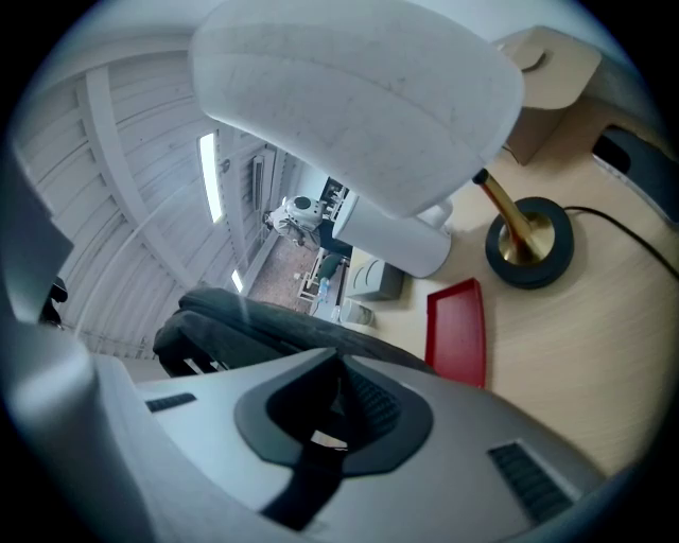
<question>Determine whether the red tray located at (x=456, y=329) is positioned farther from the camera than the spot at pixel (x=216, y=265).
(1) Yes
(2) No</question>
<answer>(2)</answer>
